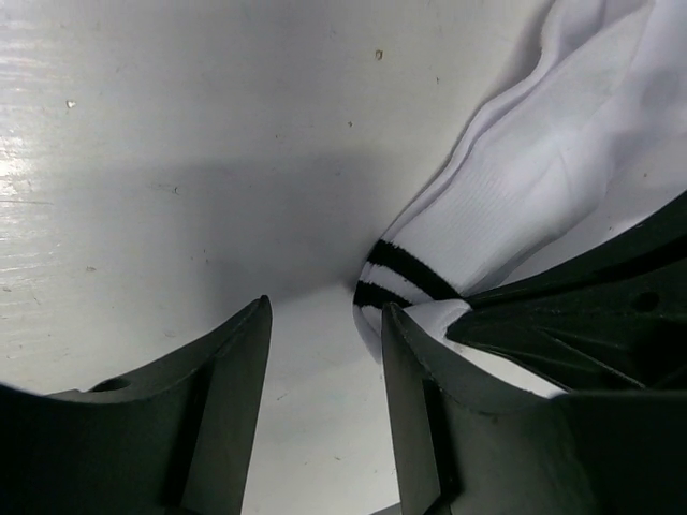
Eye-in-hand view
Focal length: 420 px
point column 127, row 63 distance to camera: 0.11m
true distance point column 184, row 20 to point column 645, row 167: 0.23m
true distance point column 336, row 26 to point column 516, row 304: 0.13m
more distant of point column 645, row 167 / point column 325, row 91: point column 645, row 167
closer: point column 336, row 26 or point column 516, row 304: point column 336, row 26
point column 184, row 20 observed depth: 0.11m
point column 464, row 253 → point column 127, row 63 length: 0.14m
depth reading for point column 464, row 253: 0.19m
